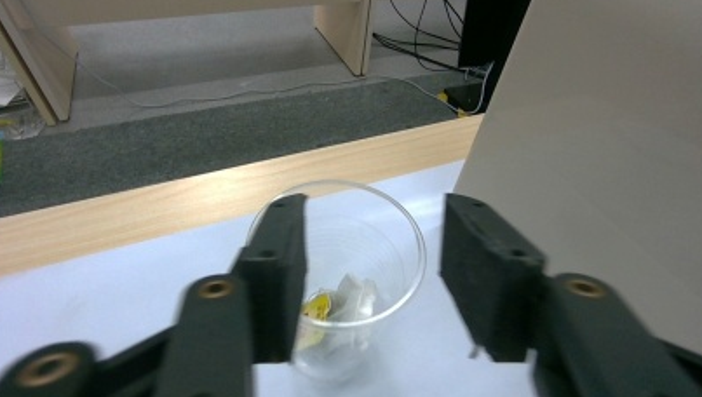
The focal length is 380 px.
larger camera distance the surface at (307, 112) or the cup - the surface at (307, 112)
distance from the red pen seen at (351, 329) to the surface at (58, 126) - can't see any red pen
